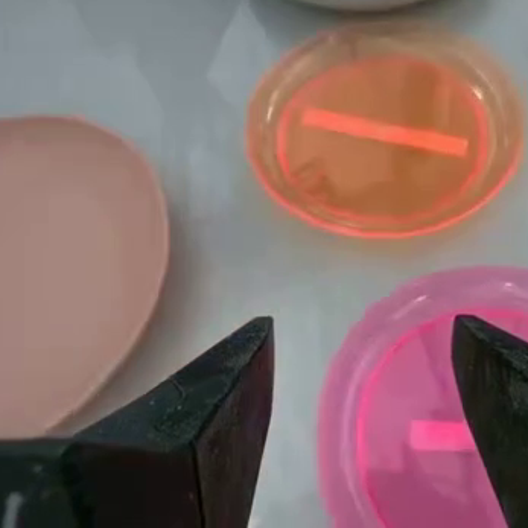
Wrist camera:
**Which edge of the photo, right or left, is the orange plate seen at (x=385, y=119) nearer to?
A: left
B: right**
B

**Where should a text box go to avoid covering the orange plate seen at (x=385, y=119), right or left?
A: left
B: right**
A

